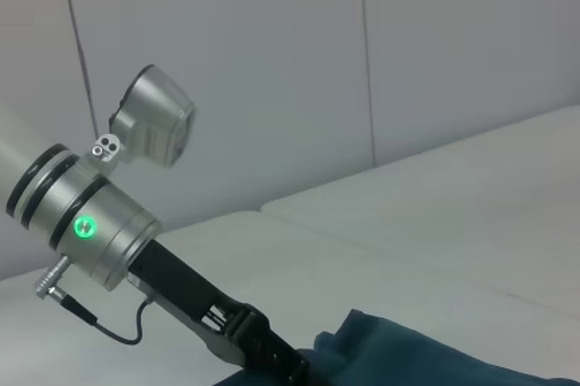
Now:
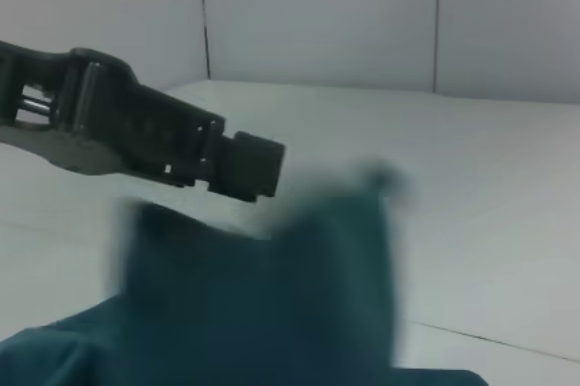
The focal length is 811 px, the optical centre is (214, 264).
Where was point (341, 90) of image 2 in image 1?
out of view
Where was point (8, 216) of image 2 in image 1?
[386, 247]
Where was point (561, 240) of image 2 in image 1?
out of view
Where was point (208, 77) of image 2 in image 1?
out of view
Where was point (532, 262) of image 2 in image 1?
out of view
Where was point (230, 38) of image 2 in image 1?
out of view
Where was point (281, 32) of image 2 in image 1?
out of view
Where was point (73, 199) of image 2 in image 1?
[448, 233]
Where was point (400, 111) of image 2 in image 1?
out of view
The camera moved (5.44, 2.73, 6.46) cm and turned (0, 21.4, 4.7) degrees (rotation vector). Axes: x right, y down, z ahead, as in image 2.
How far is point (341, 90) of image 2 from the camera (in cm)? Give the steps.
Same point in image 1: out of view, so can't triangulate
Estimated depth ≈ 114.7 cm
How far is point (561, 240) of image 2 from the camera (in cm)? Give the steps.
Same point in image 1: out of view, so can't triangulate
Estimated depth ≈ 60.7 cm
